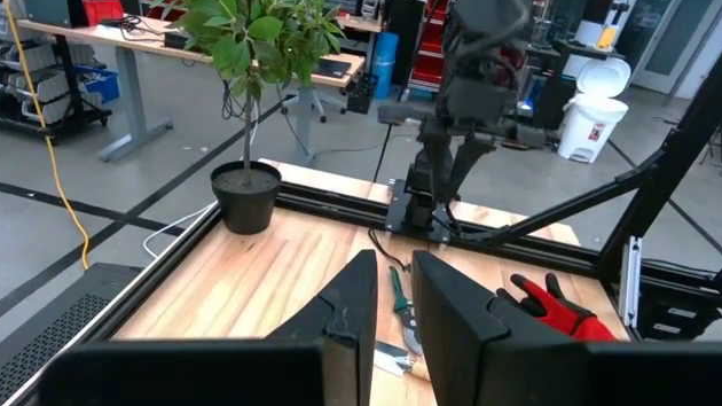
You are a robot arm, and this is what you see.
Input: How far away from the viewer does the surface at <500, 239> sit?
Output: 0.707 metres.
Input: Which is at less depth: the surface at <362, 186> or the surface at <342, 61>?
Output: The surface at <362, 186>.
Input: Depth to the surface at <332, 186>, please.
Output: 0.855 metres.
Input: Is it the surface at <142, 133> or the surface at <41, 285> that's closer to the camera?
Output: The surface at <41, 285>.
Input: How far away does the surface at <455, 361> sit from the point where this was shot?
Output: 0.070 metres.
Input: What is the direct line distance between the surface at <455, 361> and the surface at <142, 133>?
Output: 3.112 metres.
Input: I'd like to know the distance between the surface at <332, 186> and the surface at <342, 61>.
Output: 1.710 metres.
